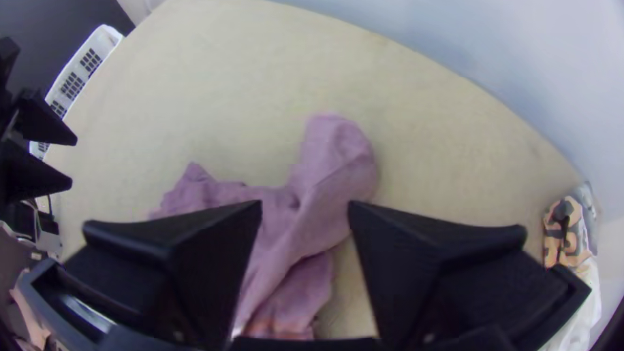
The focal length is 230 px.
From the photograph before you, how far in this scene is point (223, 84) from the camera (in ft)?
0.978

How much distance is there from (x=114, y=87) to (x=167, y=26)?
0.183 metres

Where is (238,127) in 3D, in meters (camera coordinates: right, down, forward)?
(-0.091, -0.058, 0.276)

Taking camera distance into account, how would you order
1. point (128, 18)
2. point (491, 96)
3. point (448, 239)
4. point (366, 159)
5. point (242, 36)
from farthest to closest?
point (128, 18) > point (242, 36) > point (491, 96) > point (366, 159) > point (448, 239)

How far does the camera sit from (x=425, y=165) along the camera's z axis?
0.245 meters

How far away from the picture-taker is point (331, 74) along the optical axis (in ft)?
0.945

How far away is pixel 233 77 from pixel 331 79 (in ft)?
0.461

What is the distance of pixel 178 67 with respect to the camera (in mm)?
321

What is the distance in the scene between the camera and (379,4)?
0.281 metres

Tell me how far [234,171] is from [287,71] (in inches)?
6.02

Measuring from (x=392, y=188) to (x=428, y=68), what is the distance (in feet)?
0.619

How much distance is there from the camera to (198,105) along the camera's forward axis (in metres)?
0.291

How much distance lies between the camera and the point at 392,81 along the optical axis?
278mm

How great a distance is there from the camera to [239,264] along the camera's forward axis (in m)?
0.083

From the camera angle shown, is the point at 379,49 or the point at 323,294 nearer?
the point at 323,294

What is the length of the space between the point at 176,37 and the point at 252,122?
295mm

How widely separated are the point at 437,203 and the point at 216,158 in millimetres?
260

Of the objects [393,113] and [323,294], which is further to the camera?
[393,113]

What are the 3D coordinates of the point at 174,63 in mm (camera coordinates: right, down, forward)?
(-243, -190, 325)

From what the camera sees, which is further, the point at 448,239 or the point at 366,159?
the point at 366,159

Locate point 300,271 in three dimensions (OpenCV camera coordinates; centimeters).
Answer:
(-1.0, 8.7, 19.9)

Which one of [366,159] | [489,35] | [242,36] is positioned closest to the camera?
[366,159]

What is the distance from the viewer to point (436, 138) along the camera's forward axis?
0.827 feet
